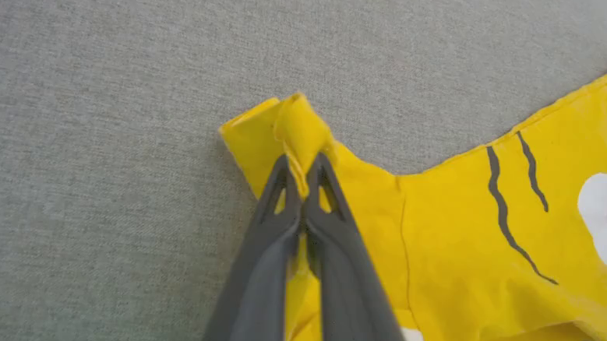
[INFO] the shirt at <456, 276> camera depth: 18.1cm
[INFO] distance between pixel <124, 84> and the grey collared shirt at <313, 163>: can't see any grey collared shirt
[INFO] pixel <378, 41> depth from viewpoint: 22.0cm
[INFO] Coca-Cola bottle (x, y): not in this picture
